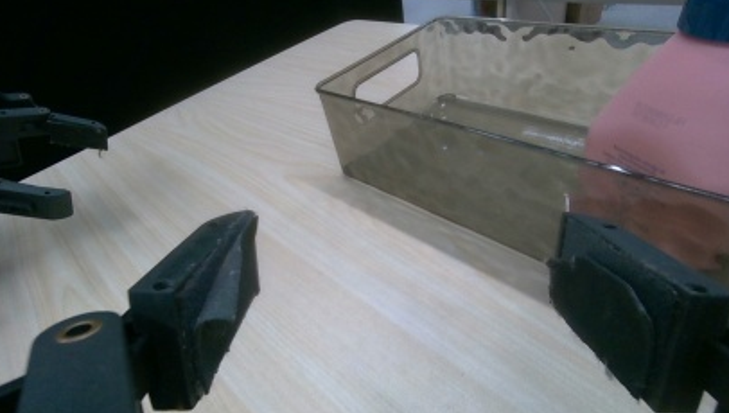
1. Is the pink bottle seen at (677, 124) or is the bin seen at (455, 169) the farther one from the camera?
The bin is more distant.
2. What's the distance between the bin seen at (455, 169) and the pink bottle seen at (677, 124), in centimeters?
~10.1 centimeters
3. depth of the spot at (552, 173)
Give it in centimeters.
17.6 centimeters from the camera.
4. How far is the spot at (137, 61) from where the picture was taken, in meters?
0.864 meters or so.
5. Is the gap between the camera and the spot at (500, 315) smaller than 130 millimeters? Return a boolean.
false
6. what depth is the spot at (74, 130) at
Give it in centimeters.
Roughly 31.1 centimeters from the viewpoint.
